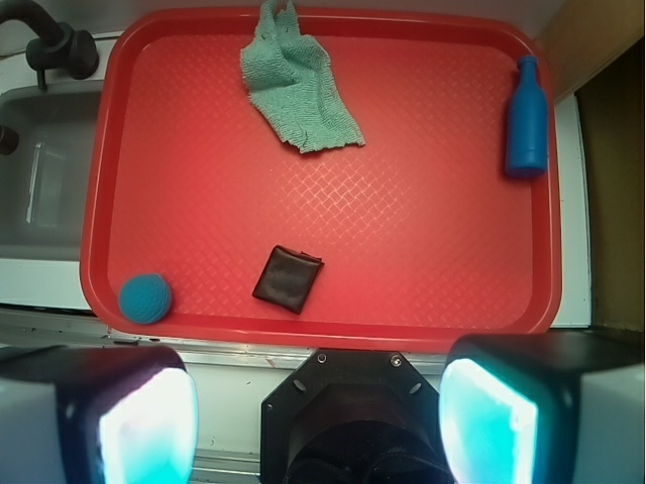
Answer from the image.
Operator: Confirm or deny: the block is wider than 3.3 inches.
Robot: No
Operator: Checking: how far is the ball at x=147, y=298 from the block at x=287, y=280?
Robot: Measured in 3D, the distance from the ball to the block is 4.5 inches.
